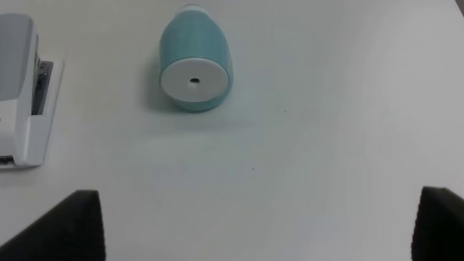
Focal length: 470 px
how far left or right do the fingers have to go to be in line with the stapler
Measure in cm. Positive means left.
19.3
In the direction the fingers point, how far is the pencil sharpener ahead of the jaws? Measure in cm.
27.8
Checking alignment with the pencil sharpener: does the arm go left or right?
left
Estimate the camera's range to the stapler. Measure in cm.
39.4
